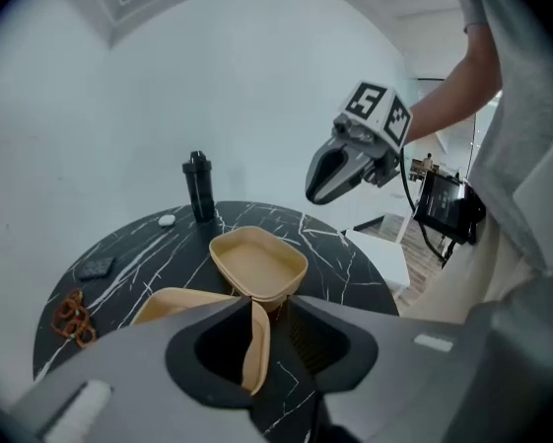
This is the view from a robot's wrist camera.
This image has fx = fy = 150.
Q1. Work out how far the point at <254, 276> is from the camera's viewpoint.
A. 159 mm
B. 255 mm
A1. B

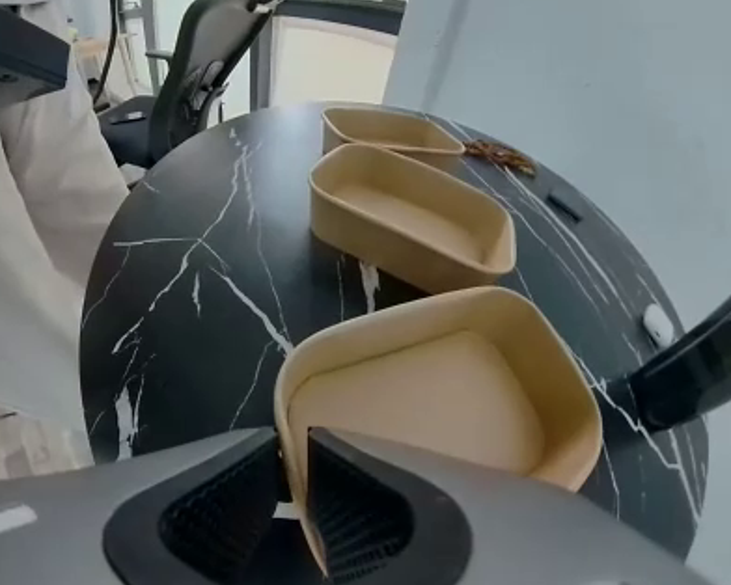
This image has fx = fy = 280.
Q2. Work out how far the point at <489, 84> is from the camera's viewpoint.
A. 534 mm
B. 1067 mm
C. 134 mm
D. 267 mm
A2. A

